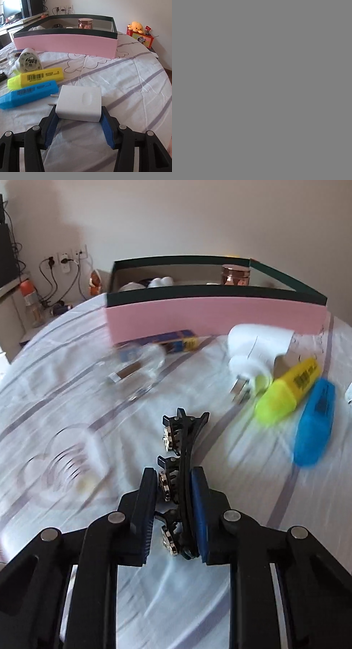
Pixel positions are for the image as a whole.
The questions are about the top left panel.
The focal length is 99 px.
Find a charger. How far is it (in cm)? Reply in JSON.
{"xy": [80, 102], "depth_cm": 10.5}
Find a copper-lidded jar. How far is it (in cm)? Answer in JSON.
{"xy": [85, 23], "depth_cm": 24.9}
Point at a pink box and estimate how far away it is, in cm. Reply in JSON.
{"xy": [67, 45], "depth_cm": 20.5}
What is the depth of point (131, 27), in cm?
87.1
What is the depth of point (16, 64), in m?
0.147
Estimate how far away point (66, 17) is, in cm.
35.1
